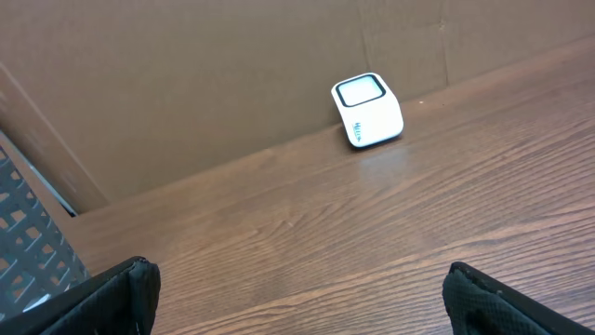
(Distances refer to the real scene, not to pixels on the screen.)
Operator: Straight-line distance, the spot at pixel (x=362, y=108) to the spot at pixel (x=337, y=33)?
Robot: About 174 mm.
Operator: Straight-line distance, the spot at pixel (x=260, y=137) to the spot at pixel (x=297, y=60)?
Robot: About 177 mm.
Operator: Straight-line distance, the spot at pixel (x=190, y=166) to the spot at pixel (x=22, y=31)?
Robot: About 375 mm.
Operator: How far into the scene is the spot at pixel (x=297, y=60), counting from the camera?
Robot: About 575 mm.
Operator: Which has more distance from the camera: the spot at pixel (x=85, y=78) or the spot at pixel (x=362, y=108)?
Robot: The spot at pixel (x=85, y=78).
